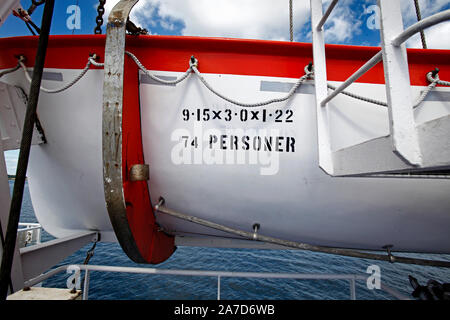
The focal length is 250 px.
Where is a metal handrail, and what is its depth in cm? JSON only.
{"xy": [211, 273], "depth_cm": 238.6}
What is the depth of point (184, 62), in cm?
189.9
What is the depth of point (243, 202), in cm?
214.6
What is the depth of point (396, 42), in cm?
108.9
